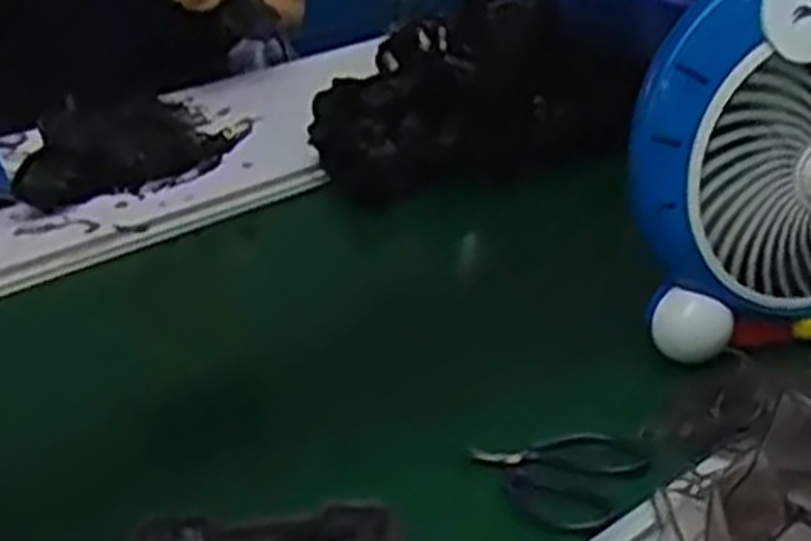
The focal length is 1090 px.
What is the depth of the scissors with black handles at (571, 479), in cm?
65.2
